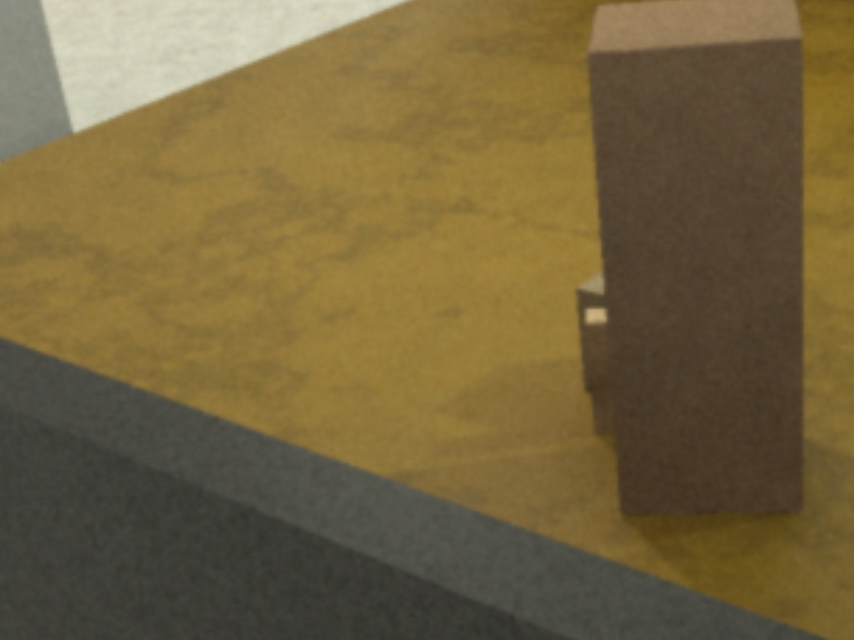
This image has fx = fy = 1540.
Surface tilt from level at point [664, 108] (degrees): 90 degrees
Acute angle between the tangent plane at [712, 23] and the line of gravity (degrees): 90 degrees
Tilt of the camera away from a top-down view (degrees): 65 degrees
